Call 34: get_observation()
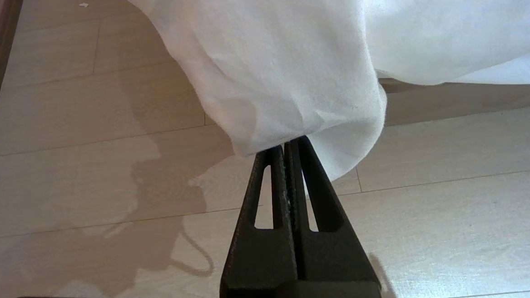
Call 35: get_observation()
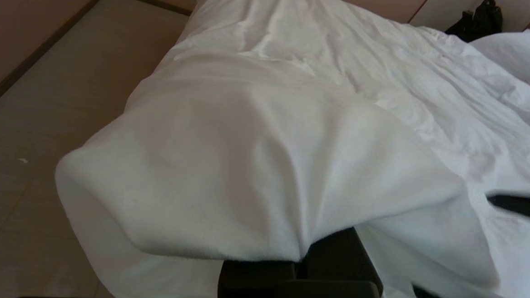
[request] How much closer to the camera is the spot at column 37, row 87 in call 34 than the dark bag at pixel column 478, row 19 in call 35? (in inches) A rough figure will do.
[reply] 50 inches
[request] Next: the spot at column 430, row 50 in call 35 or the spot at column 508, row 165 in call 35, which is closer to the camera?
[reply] the spot at column 508, row 165 in call 35
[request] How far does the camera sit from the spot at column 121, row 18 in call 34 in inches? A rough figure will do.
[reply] 32 inches
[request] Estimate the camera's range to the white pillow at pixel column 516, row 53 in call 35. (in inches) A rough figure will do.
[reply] 63 inches
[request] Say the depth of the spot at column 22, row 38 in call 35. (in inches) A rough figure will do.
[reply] 48 inches
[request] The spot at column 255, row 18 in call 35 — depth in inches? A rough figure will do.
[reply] 37 inches
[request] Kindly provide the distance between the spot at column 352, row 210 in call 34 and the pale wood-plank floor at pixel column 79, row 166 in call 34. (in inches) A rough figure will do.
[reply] 24 inches
